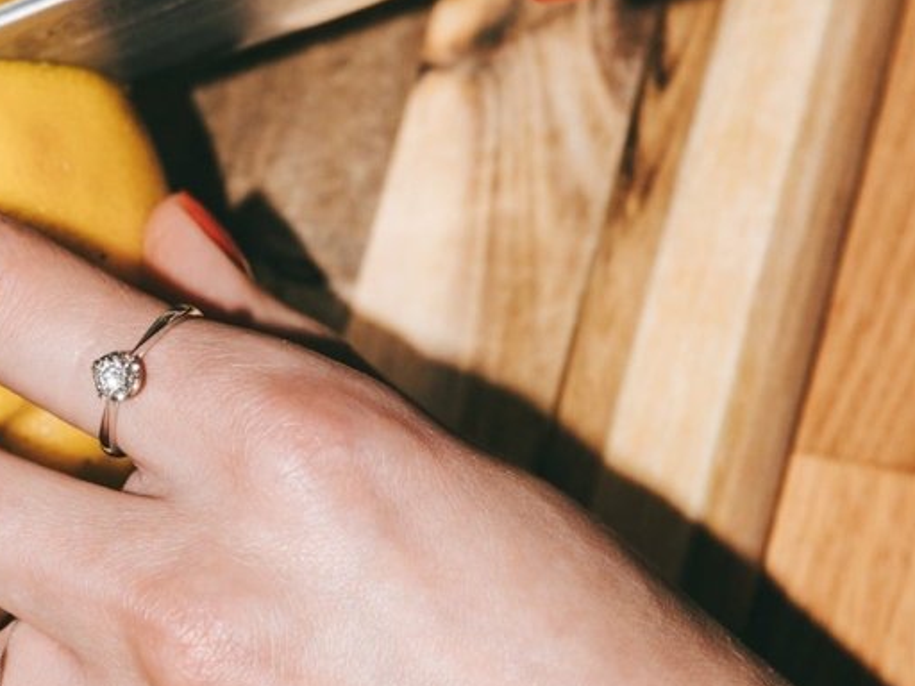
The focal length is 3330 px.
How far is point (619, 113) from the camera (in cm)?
45.4
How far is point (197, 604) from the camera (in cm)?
38.1
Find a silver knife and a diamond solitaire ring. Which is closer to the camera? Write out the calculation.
Silver knife: pixel (125, 11), depth: about 42.8 cm
Diamond solitaire ring: pixel (129, 374), depth: about 38.8 cm
Comparison: 38.8 < 42.8
Answer: diamond solitaire ring
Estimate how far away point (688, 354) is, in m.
0.440
